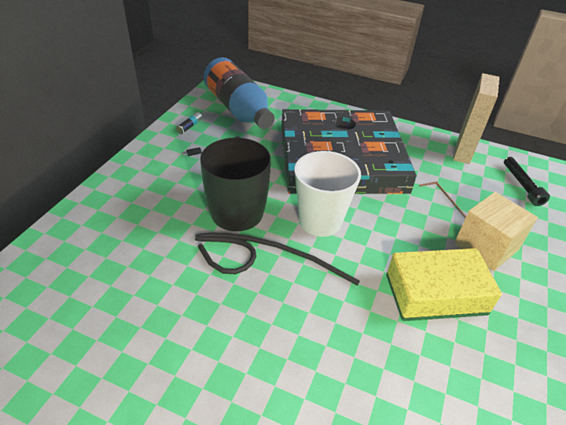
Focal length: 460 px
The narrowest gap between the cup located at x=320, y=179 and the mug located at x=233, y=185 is 2.9 centimeters.
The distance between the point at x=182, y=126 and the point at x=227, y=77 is 11.2 centimeters.
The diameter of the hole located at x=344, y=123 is 3.6 centimeters.
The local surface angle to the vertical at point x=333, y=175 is 8 degrees.
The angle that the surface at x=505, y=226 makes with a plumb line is 90 degrees.
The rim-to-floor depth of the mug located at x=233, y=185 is 8.6 centimeters.
